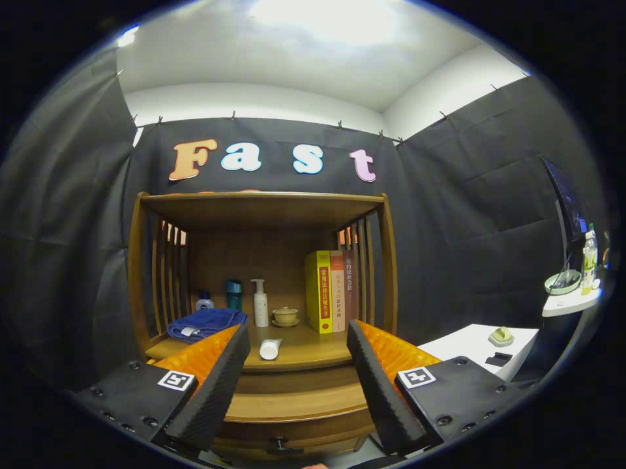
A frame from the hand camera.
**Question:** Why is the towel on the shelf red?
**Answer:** The towel on the shelf is actually blue, not red.

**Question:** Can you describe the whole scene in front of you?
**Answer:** I'm facing a wooden cabinet with an open shelf holding a blue towel, a few bottles, a small lidded pot, a white tube and some thick books. Dark cloth covers the walls around it, with colourful letters spelling "Fast" above the cabinet. White surfaces with a few items on them are off to the right, and my two gripper fingers with orange parts reach in from the bottom.

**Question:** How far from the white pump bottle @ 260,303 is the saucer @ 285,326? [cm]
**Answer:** I'd say 12.3cm.

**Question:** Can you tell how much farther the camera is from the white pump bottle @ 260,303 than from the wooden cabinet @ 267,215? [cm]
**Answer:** Around 9.4cm deeper.

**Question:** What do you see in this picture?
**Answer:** I see a wooden cabinet with toiletries, a towel, a small pot and books on its shelf, set against dark cloth-covered walls, with my gripper in the foreground.

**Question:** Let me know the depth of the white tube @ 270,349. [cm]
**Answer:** The camera is 37.4cm from the white tube @ 270,349.

